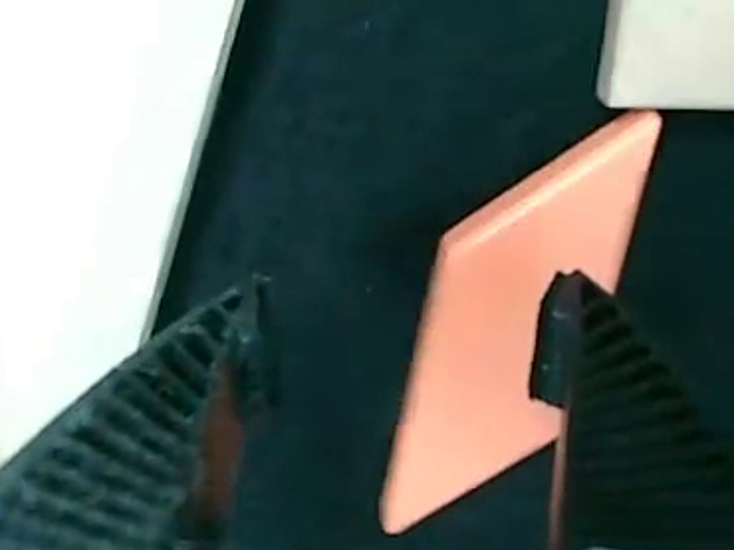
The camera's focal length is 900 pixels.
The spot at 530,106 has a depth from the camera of 14 cm.
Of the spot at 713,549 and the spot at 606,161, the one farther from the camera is the spot at 606,161.
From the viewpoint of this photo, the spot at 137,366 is 11 cm away.
